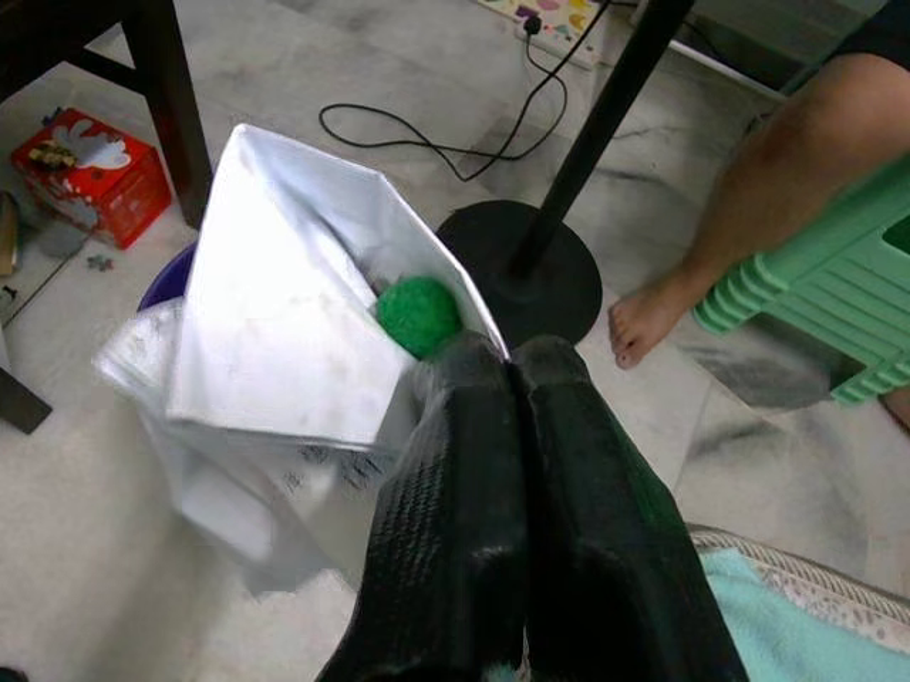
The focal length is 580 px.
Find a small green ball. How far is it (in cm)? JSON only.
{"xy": [415, 314], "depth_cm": 11.1}
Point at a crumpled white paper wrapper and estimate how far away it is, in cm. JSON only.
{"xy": [290, 334], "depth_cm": 10.4}
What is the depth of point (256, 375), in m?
0.098
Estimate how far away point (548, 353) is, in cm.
8.9
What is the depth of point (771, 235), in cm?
69.6
